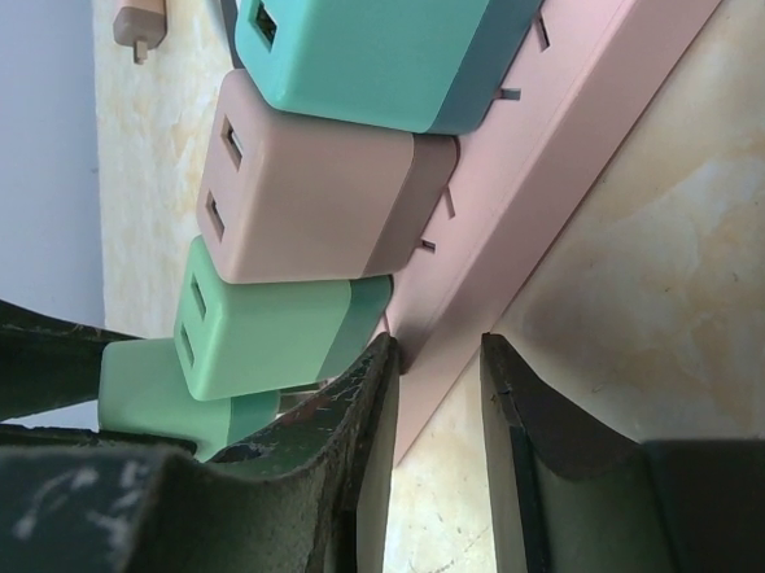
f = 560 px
1. If you stood in front of the camera looking at it, would the pink power strip be on your right?
no
2. Which horizontal direction in the camera image points from the plug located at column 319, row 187 toward the pink power strip: right or left?
right
3. If this photo were flipped upside down, would the plug appear above the pink power strip?
yes
